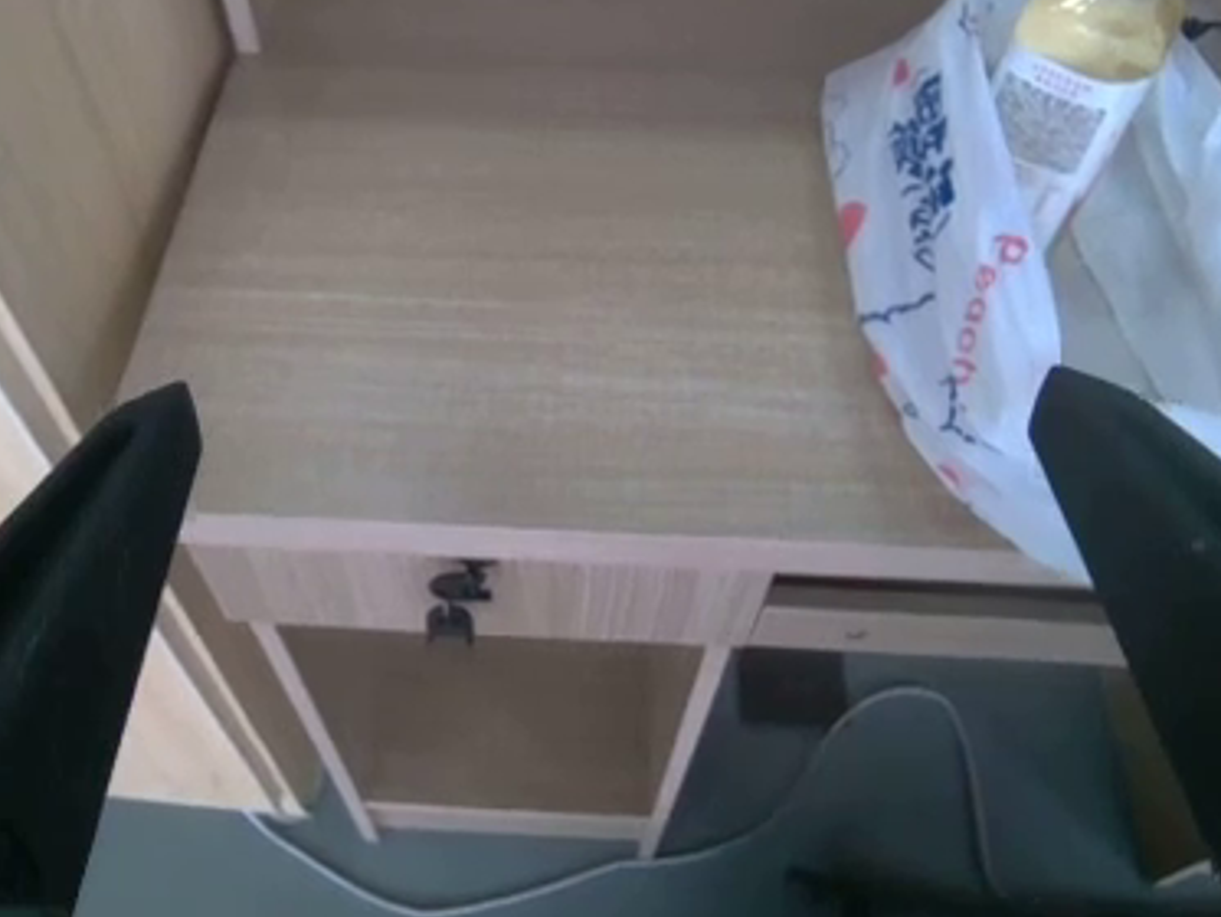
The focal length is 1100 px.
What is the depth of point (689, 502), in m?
0.468
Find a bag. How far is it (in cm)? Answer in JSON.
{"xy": [1153, 306], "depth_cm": 51.7}
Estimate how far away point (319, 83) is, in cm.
63.0
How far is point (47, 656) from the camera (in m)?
0.091
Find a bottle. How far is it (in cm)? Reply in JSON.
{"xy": [1094, 31], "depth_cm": 43.7}
